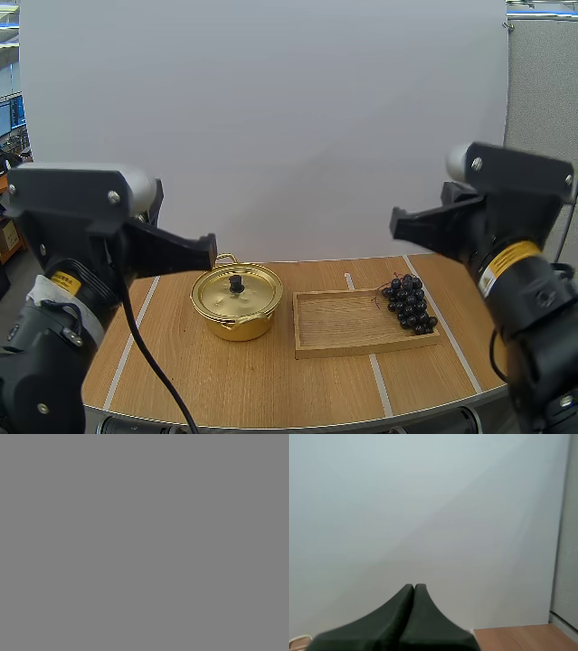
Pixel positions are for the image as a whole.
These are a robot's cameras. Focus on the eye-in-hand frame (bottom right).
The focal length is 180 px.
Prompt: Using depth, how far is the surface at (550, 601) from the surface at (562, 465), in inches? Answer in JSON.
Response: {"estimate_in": 17.1}

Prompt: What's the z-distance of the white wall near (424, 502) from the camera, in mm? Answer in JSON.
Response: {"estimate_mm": 480}

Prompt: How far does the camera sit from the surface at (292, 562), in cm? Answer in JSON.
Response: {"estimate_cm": 46.9}

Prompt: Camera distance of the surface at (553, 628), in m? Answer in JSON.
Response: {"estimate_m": 0.544}

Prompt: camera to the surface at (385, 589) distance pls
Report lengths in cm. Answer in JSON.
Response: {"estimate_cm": 51.9}

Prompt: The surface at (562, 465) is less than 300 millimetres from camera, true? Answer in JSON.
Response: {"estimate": false}

